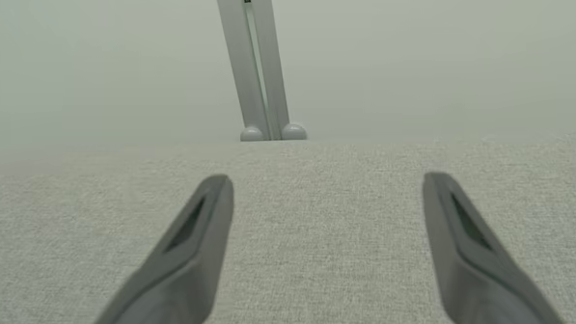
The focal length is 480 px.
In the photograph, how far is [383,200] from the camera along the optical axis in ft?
1.092

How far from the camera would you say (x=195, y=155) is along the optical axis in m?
0.438

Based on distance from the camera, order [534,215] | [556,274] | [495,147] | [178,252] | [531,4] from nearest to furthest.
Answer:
[178,252]
[556,274]
[534,215]
[495,147]
[531,4]

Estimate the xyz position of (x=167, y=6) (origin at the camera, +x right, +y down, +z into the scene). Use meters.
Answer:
(-0.179, -0.233, 0.717)

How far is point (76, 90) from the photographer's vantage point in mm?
825

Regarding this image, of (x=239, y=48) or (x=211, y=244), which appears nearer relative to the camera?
(x=211, y=244)

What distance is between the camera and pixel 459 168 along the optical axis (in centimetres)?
36.1

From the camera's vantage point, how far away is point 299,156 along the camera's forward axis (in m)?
0.412

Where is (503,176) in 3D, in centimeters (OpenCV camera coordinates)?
(15.8, 1.1, 34.3)

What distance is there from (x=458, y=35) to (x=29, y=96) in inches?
28.52

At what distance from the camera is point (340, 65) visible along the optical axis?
0.713m

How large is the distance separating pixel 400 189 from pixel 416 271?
8.8 centimetres

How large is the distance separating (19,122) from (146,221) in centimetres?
67.0

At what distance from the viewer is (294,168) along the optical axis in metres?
0.392

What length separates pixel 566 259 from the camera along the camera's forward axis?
0.859 feet

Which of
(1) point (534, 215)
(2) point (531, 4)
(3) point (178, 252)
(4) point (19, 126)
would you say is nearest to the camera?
(3) point (178, 252)

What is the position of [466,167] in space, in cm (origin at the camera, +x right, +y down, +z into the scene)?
(13.8, 0.4, 36.2)

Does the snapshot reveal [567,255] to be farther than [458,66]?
No

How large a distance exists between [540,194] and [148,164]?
12.59 inches

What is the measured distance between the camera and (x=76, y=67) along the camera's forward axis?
80.2 cm

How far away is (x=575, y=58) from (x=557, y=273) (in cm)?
50.5

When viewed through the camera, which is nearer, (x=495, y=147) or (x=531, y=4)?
(x=495, y=147)

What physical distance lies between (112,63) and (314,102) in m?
0.335
